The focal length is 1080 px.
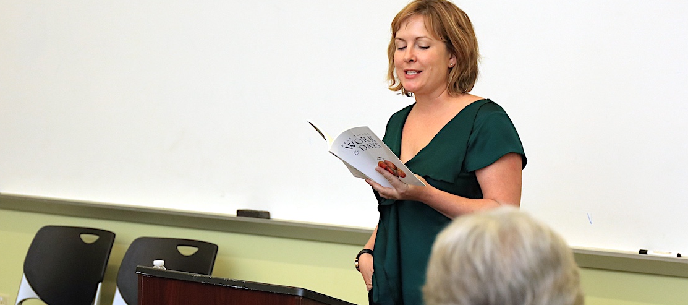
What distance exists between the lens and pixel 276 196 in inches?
159

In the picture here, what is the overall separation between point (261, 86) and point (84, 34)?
0.98 metres

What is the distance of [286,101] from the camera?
4.00 metres

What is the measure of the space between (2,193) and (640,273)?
9.73 ft

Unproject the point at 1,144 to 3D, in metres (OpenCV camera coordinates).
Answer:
(-1.56, -0.04, 4.91)

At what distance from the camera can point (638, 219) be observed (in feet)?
10.6

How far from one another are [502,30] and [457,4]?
0.20 m

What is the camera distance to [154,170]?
4384 millimetres

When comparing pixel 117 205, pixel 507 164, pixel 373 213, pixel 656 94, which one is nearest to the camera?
pixel 507 164

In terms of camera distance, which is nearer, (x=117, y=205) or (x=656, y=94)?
(x=656, y=94)

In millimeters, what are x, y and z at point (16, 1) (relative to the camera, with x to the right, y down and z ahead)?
(-1458, -673, 4822)

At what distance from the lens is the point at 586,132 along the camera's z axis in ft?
11.0

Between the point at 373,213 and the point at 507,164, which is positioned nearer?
the point at 507,164

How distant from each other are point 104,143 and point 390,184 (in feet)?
7.98

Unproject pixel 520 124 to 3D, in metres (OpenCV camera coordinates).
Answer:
(0.57, -0.09, 3.48)

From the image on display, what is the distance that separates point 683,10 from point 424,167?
110 centimetres

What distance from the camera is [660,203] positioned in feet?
10.5

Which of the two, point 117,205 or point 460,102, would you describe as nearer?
point 460,102

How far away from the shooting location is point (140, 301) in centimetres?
250

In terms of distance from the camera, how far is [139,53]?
4410mm

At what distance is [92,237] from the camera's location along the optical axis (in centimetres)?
474

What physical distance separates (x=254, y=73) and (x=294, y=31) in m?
0.24

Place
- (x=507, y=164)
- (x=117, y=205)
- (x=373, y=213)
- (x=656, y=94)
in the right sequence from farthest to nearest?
(x=117, y=205) → (x=373, y=213) → (x=656, y=94) → (x=507, y=164)
